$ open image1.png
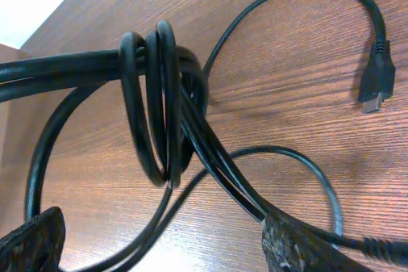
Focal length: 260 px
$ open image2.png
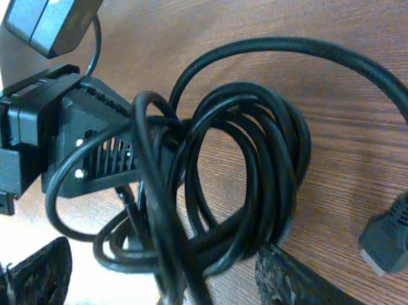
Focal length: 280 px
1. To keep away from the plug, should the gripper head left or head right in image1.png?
Left.
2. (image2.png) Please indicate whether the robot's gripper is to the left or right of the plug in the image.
Left.
